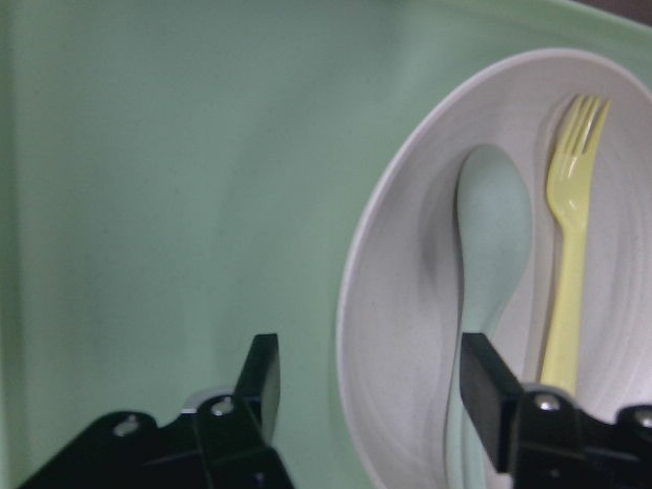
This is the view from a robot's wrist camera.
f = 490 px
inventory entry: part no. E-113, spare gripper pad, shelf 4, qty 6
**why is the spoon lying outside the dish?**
it isn't outside, the spoon is actually lying in the dish.

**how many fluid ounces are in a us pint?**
there are 16 us fluid ounces in a us pint.

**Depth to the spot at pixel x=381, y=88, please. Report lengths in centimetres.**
18.0 centimetres

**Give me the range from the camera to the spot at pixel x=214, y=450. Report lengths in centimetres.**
9.2 centimetres

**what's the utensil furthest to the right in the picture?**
a fork

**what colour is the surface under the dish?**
the surface under the dish is a pale green.

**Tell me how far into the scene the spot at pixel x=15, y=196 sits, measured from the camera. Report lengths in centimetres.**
13.6 centimetres

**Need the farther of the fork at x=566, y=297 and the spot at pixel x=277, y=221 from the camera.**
the fork at x=566, y=297

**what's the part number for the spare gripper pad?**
the part number for the spare gripper pad is E-113.

